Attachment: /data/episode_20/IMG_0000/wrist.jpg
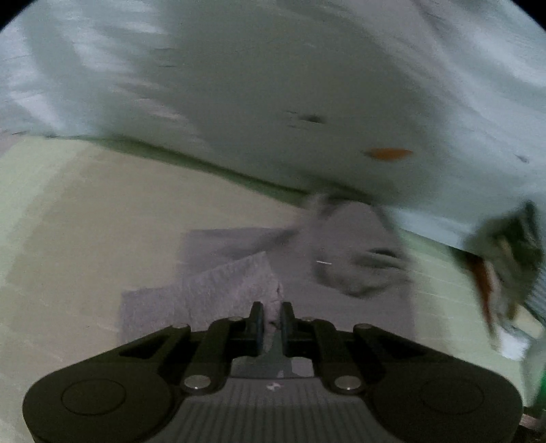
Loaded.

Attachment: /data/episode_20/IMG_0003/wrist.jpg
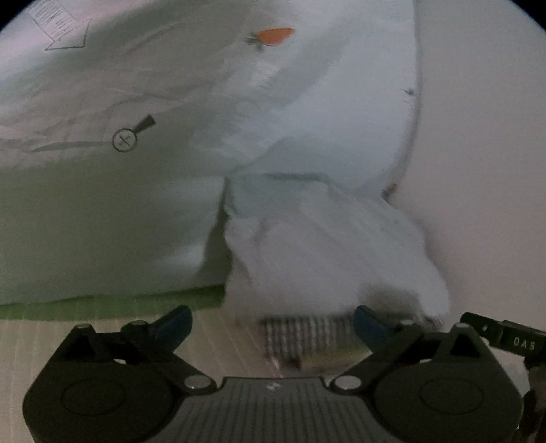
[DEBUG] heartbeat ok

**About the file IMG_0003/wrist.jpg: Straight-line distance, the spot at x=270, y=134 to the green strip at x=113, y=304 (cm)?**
About 40.6 cm

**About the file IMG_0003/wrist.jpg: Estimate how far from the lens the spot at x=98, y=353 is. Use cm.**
About 6.5 cm

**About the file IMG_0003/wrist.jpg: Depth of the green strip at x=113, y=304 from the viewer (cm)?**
About 40.6 cm

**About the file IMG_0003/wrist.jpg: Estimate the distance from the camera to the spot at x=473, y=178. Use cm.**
About 33.0 cm

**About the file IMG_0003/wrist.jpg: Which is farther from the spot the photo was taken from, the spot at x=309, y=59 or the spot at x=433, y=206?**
The spot at x=433, y=206

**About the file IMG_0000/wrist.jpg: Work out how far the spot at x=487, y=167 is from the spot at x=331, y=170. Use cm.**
About 28.1 cm

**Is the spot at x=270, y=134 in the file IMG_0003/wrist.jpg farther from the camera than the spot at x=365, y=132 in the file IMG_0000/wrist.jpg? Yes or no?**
Yes

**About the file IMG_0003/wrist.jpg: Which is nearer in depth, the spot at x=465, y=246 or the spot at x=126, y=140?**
The spot at x=126, y=140

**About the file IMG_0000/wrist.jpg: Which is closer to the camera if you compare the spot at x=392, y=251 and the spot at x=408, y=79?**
The spot at x=408, y=79

